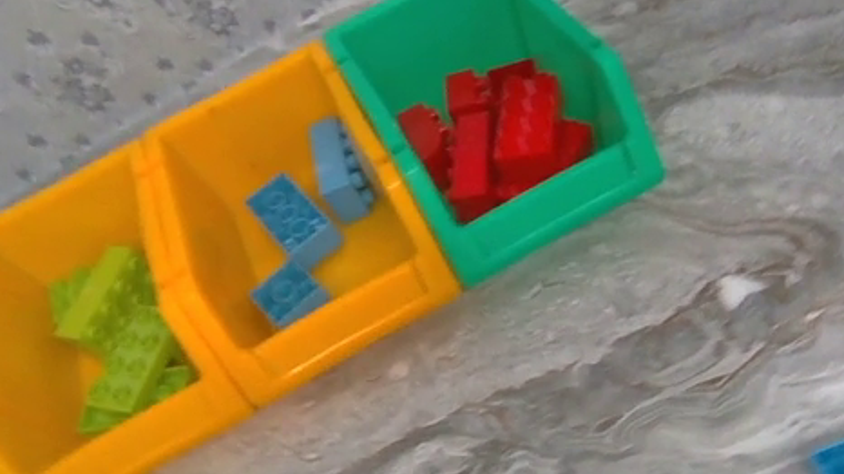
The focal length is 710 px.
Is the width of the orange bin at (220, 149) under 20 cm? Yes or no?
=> yes
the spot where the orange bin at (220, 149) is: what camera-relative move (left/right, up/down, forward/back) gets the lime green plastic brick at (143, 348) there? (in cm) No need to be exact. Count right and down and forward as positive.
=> +3, -12, +4
